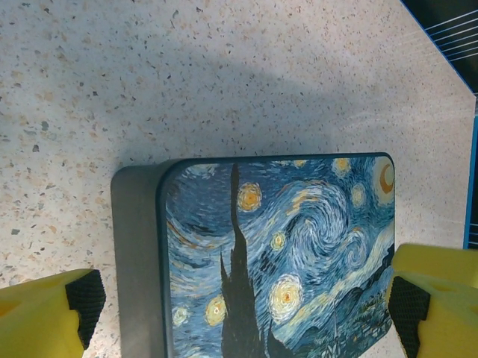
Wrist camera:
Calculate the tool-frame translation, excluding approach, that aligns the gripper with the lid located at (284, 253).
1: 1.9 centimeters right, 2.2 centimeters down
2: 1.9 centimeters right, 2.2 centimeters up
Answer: 1
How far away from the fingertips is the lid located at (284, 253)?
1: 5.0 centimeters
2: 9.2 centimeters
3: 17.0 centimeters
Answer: 1
